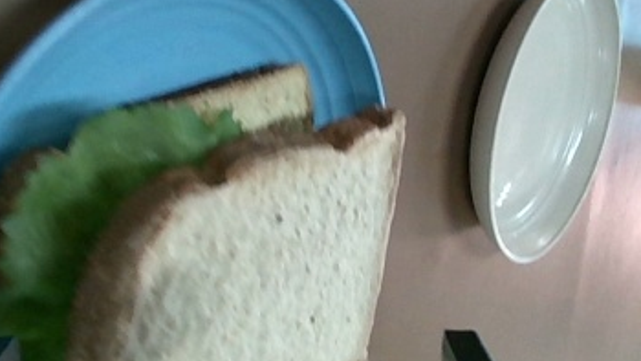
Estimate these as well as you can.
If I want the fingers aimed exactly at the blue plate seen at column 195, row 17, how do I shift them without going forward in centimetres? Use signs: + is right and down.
-1.9, -7.7
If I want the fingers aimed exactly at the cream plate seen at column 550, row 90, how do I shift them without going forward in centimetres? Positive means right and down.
+19.8, -2.6
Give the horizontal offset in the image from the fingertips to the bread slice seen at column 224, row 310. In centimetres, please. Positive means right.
-0.6
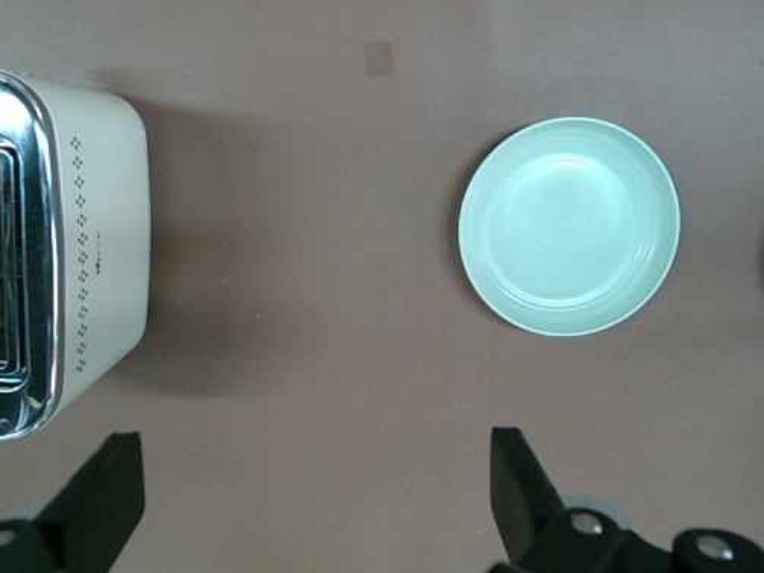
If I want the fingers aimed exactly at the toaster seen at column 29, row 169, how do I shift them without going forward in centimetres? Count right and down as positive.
-19.5, -7.6
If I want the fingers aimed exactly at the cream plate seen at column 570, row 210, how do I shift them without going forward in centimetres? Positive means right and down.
+20.5, -3.9
